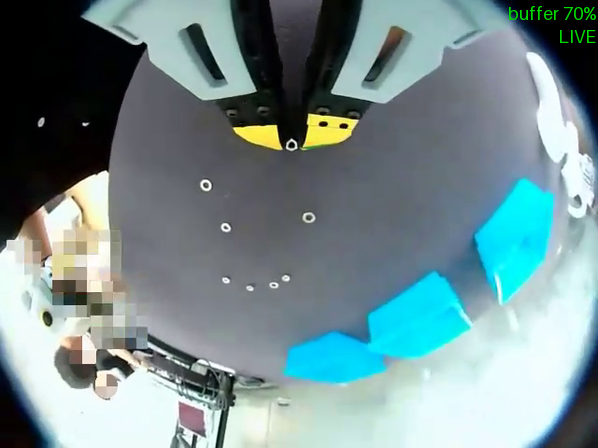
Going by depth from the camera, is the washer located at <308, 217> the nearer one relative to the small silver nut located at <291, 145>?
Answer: no
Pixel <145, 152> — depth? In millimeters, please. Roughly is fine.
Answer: 127 mm
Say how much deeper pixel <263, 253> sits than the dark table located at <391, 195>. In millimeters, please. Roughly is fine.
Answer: 44 mm
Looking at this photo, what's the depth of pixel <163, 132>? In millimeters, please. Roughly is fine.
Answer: 119 mm
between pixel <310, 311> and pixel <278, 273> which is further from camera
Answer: pixel <310, 311>
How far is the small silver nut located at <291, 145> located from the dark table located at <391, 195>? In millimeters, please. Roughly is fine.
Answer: 85 mm
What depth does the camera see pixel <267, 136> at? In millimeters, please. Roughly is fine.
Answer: 91 mm
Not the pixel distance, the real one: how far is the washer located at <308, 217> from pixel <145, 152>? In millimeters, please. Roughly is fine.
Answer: 156 mm
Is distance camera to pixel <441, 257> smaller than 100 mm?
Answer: no
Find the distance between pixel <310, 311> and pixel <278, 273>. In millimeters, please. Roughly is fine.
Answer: 80 mm
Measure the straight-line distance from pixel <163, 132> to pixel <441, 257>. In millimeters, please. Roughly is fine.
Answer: 293 mm
